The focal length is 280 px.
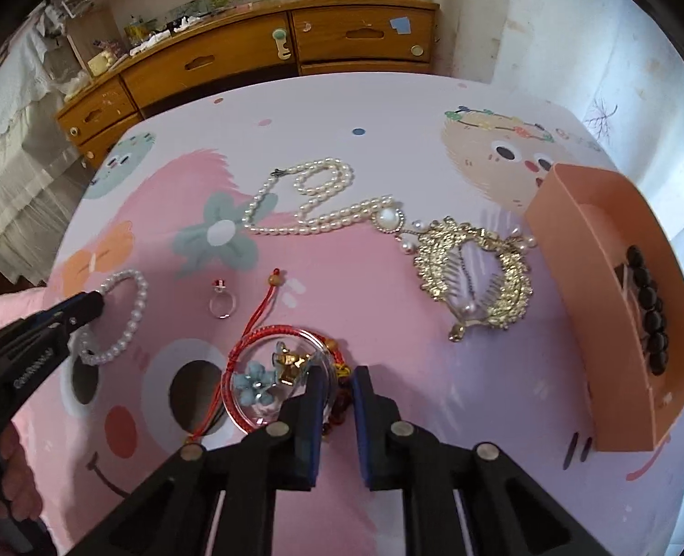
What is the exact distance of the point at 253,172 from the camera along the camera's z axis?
0.196 metres

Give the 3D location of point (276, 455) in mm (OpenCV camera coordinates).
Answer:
(-17, 46, 62)

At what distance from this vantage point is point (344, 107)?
0.233 m

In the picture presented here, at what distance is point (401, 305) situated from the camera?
0.467 feet

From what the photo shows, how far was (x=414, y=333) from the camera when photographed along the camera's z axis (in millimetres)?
135

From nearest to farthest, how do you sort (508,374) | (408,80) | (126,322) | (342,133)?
(508,374), (126,322), (342,133), (408,80)

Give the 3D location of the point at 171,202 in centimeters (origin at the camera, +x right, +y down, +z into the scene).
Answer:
(-13.6, -6.3, 19.2)

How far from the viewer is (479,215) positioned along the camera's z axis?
167 millimetres

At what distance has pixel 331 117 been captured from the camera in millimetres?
225

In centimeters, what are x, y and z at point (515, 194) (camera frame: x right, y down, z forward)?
(12.9, -6.5, 17.5)

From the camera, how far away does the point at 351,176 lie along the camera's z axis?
185mm

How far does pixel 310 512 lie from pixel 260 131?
0.279 meters

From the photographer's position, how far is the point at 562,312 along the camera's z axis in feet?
0.438

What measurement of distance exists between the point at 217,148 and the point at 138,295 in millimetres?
146

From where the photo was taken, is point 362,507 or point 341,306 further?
point 341,306

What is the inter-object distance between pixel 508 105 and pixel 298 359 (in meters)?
0.347

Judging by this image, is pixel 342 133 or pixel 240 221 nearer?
pixel 240 221

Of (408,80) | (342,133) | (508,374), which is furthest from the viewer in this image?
(408,80)

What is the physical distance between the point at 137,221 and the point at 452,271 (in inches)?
9.50

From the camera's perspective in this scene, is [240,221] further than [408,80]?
No

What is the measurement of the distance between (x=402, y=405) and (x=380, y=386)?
14mm

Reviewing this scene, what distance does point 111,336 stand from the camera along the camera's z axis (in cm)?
14.4

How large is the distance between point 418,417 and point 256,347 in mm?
88
